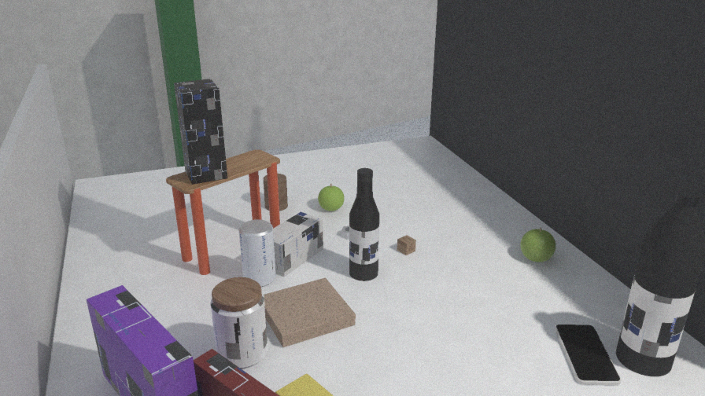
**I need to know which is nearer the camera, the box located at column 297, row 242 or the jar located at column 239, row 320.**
the jar

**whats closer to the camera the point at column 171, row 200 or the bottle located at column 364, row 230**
the bottle located at column 364, row 230

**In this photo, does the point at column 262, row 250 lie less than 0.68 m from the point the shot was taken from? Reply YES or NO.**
NO

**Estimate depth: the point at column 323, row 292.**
1.17 m

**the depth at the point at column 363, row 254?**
1.22 m

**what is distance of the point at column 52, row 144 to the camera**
1.46 m

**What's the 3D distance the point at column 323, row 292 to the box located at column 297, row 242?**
0.15 m

